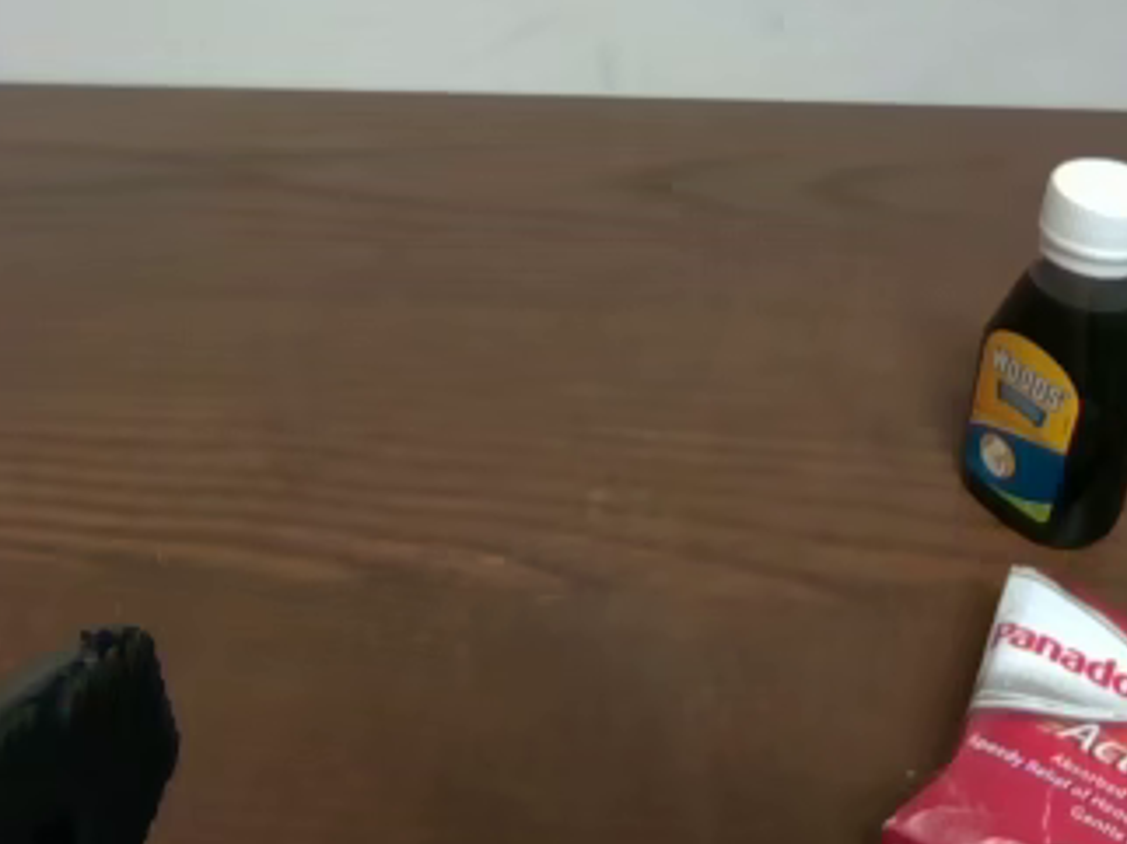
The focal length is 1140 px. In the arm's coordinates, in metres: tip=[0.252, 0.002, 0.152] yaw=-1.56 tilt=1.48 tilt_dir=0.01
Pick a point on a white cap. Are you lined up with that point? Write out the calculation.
White cap: pixel (1104, 197)
Where the gripper would land if lowered straight down: below the picture
Error right in the picture: about 0.109 m
Error up in the picture: about 0.192 m
Picture right, in the arm's axes = (cos(yaw), sin(yaw)) = (cos(-1.56), sin(-1.56)) = (0.011, -1.000)
Picture up, in the arm's axes = (-sin(yaw), cos(yaw)) = (1.000, 0.011)
Move = error right * picture right + error up * picture up = 0.109 * (0.011, -1.000) + 0.192 * (1.000, 0.011) = (0.193, -0.107) m
Goal = tip + move = (0.252, 0.002) + (0.193, -0.107) = (0.445, -0.105) m
Length of the move = sqrt(0.193^2 + (-0.107)^2) = 0.221 m
Lined up (within 0.02 m)? 0.221 >= 0.02, so no
